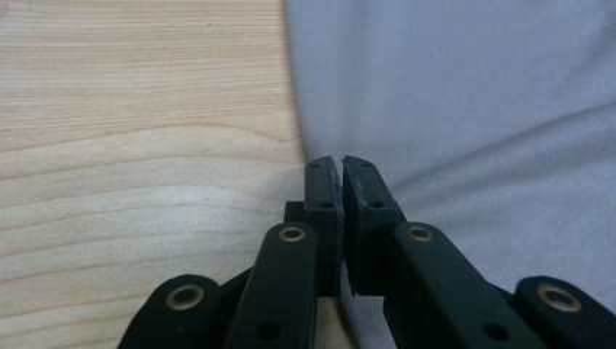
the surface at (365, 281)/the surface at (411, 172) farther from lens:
The surface at (411, 172)
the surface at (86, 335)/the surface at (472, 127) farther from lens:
The surface at (472, 127)
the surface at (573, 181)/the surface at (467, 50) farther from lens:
The surface at (467, 50)
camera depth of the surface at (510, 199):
10.7 cm
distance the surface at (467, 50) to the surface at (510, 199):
9.2 cm
